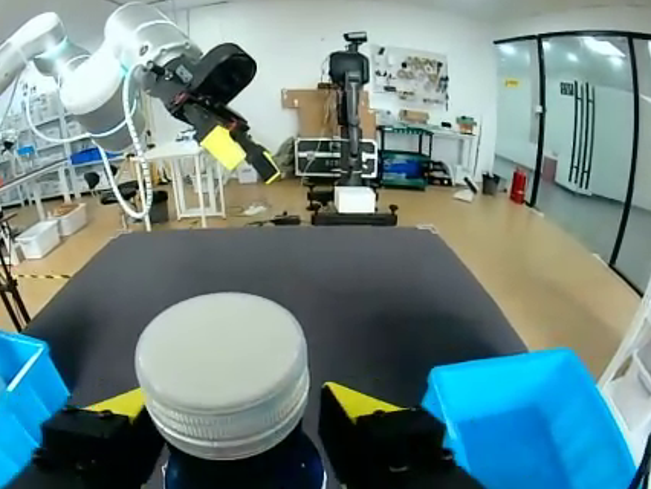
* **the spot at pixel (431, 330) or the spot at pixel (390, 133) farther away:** spot at pixel (390, 133)
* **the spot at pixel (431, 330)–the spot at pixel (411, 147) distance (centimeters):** 417
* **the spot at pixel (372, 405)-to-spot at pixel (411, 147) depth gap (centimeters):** 406
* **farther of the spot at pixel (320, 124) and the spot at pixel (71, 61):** spot at pixel (320, 124)
